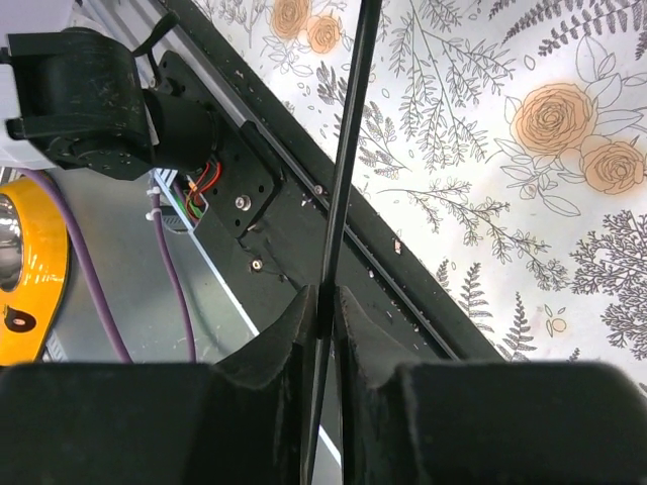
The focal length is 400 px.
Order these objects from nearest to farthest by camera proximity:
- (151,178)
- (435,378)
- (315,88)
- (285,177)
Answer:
1. (435,378)
2. (315,88)
3. (285,177)
4. (151,178)

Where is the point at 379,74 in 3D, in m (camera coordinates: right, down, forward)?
(0.036, -0.120, 0.275)

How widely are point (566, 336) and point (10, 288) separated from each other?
678 mm

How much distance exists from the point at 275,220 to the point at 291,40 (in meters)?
0.14

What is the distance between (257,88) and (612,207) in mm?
275

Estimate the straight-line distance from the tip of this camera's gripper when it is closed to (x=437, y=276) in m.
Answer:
0.14

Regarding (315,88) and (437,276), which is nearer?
(437,276)

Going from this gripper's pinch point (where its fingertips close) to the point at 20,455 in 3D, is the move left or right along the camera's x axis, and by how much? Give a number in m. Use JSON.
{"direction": "left", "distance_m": 0.021}

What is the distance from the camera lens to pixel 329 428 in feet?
1.03

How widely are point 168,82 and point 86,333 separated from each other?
359mm

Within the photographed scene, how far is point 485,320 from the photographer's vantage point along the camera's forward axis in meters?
0.25

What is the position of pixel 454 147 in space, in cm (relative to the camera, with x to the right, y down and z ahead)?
(8.0, -6.3, 25.0)

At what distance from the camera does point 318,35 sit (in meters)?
0.30

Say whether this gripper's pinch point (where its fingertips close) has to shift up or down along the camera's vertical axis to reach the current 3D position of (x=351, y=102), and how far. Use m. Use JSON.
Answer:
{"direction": "up", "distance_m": 0.063}

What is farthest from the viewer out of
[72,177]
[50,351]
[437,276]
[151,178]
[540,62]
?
[50,351]

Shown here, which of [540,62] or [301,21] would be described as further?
[301,21]

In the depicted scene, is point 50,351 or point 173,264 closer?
point 173,264

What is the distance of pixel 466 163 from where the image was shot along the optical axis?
0.810ft

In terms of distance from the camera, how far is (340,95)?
29.3cm

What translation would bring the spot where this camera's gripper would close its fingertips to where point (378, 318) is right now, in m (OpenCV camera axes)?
(0.039, 0.033, 0.137)

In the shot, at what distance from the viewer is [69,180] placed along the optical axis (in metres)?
0.53

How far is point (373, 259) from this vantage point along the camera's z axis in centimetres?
29.0

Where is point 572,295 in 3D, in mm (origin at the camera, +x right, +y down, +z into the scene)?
(137, 27, 220)

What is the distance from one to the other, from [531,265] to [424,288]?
6.8 cm

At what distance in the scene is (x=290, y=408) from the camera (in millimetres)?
83

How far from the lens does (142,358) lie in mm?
454

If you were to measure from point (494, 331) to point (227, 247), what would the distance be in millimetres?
235
